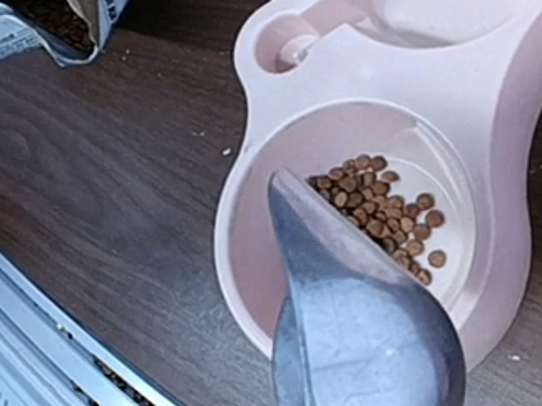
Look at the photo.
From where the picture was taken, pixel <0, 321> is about 0.44 m away.
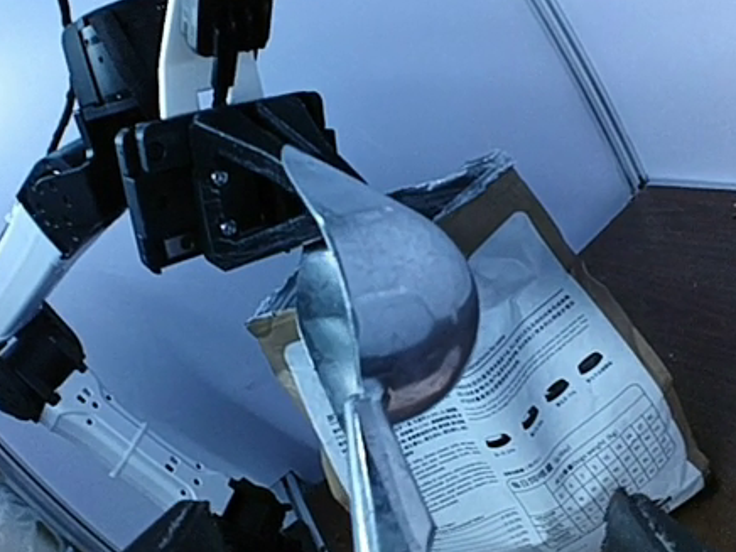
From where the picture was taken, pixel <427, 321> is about 0.12 m away.
